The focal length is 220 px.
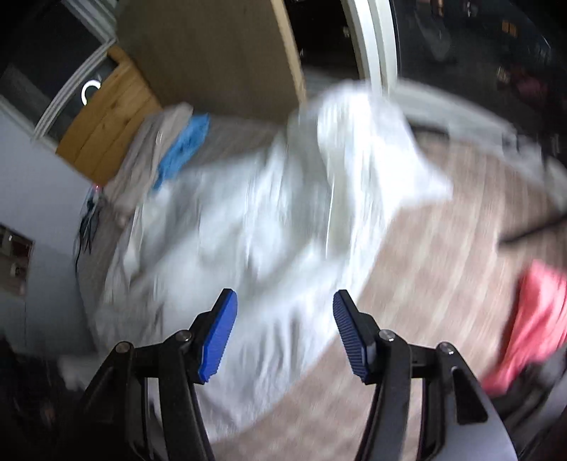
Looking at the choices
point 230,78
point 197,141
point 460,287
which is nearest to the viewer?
point 460,287

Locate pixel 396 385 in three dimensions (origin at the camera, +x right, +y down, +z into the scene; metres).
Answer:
(0.035, 0.045, 0.050)

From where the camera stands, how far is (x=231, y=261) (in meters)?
0.264

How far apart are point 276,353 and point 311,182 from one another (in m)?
0.200

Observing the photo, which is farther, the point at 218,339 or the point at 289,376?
the point at 289,376

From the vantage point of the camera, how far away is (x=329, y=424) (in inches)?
6.21

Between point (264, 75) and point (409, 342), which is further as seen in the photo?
point (264, 75)

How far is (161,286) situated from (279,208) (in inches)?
7.38

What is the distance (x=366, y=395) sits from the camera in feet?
0.519

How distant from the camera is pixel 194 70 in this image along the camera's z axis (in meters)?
0.312

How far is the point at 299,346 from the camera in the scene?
20.1 centimetres

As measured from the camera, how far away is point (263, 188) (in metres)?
0.283

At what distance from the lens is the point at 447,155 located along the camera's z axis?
202mm

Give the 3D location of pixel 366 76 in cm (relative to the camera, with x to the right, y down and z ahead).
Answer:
(12.6, -25.0, 24.7)

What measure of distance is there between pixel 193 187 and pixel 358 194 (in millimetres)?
232

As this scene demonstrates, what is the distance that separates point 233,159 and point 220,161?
0.093 feet

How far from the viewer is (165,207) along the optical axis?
1.026 feet
